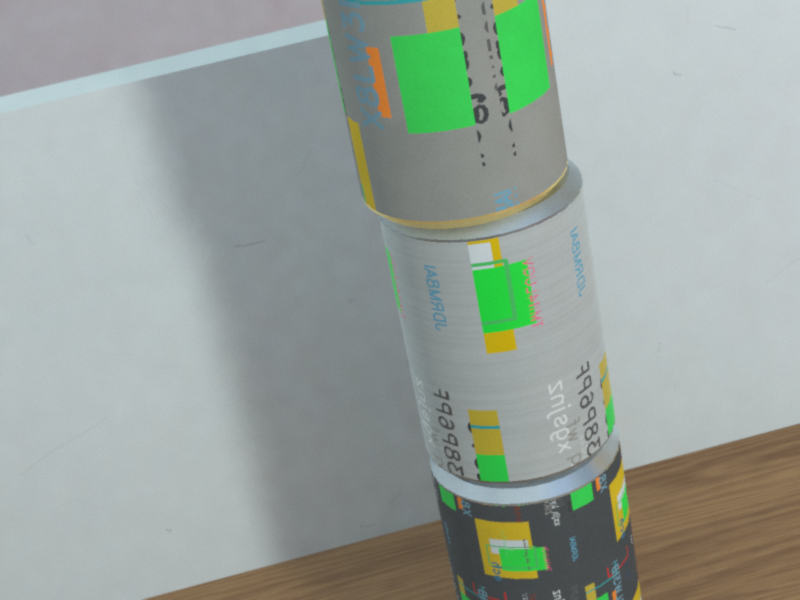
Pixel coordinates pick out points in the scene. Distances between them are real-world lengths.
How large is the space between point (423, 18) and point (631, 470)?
0.343 metres

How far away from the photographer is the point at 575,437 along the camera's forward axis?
623mm

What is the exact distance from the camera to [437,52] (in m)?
0.543

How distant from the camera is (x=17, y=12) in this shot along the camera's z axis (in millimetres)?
2547

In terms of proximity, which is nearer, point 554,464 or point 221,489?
point 554,464

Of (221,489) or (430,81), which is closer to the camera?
(430,81)

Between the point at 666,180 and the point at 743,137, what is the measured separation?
0.127ft

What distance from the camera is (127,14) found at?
262.4cm

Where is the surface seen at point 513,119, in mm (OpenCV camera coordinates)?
(37, -60, 561)

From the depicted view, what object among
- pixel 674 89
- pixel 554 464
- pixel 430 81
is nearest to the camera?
pixel 430 81

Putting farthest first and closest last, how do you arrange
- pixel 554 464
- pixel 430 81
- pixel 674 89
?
1. pixel 674 89
2. pixel 554 464
3. pixel 430 81

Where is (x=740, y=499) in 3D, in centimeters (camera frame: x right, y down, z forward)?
(15.7, 9.2, 78.1)

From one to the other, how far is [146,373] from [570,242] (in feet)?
0.764

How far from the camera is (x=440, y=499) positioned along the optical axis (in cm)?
65.6

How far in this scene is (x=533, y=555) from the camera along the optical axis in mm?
639

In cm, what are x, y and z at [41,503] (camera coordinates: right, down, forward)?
(-16.1, 9.1, 76.1)

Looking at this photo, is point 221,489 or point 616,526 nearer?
point 616,526

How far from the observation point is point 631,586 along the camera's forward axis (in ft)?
2.202

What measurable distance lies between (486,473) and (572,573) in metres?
0.055

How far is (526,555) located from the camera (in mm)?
639

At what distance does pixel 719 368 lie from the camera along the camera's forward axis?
802mm

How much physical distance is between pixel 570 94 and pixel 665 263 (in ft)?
0.319
